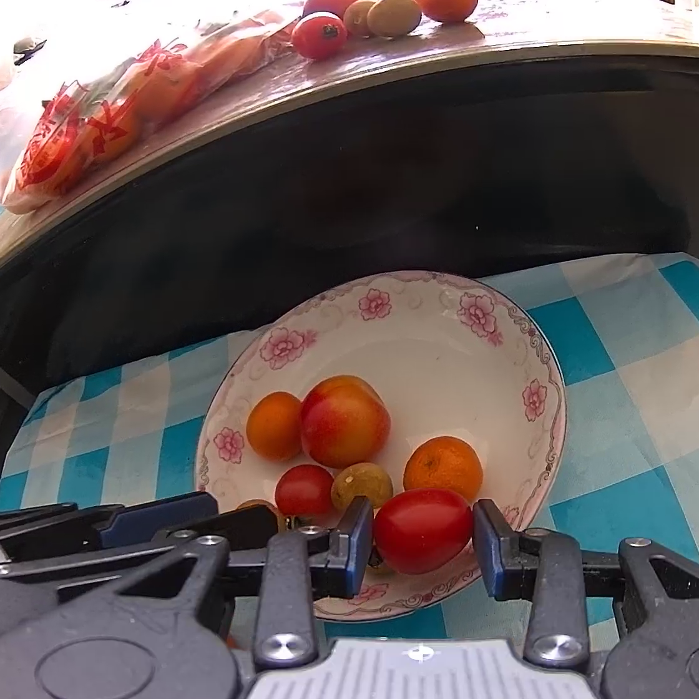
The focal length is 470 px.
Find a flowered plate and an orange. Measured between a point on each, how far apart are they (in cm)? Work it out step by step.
Flowered plate: at (455, 360), depth ≈ 23.9 cm
Orange: at (445, 462), depth ≈ 18.6 cm
Difference across the image ≈ 4.6 cm
Depth difference = 23.9 - 18.6 = 5.3 cm
Distance = √(difference across the image² + depth difference²) = √(4.6² + 5.3²) = 7.0 cm
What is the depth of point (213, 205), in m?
0.22
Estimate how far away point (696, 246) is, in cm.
24.5
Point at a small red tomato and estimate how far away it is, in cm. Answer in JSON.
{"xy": [320, 34], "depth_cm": 17.6}
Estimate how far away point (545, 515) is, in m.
0.19
